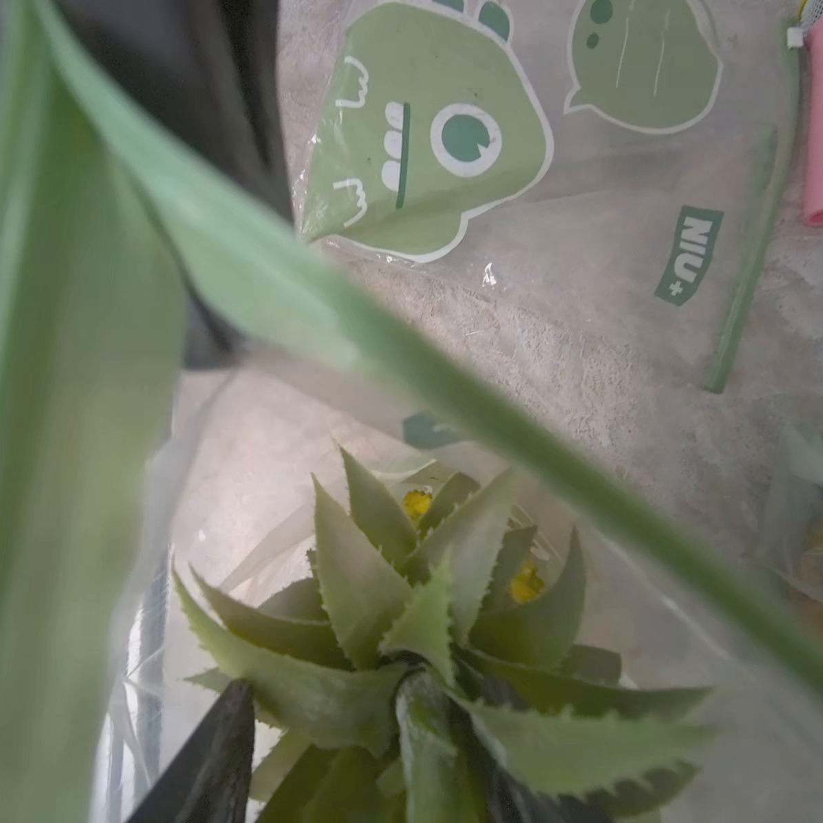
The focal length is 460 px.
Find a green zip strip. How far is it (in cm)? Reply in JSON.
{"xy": [780, 138], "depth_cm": 33.3}
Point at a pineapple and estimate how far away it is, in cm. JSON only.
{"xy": [492, 712], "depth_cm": 7.7}
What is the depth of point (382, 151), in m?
0.282
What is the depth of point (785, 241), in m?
0.327
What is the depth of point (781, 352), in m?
0.311
